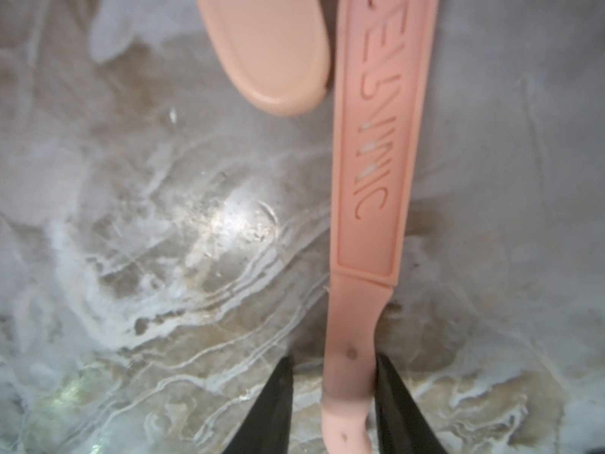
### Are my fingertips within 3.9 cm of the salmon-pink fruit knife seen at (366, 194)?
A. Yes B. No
B

